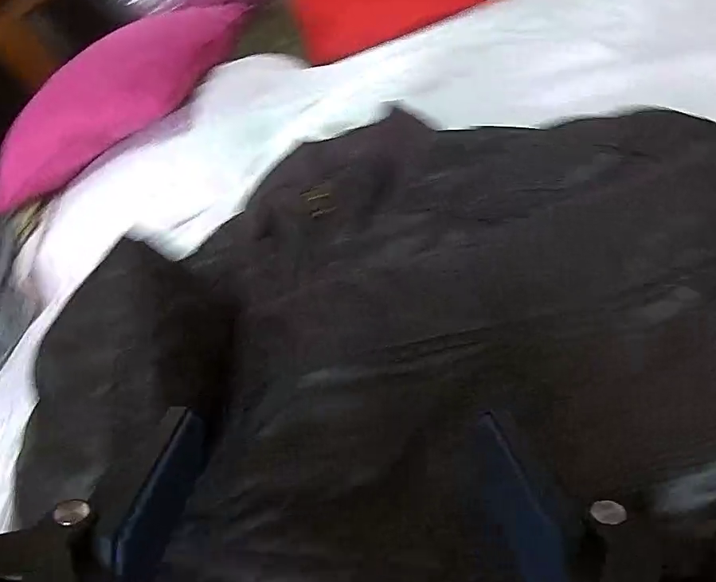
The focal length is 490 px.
depth to the pink cushion located at [111, 96]: 46.3cm
nearer of the white bed sheet located at [684, 41] and the black padded jacket located at [525, 263]: the black padded jacket
the point at [5, 80] or the point at [569, 152] in front: the point at [569, 152]
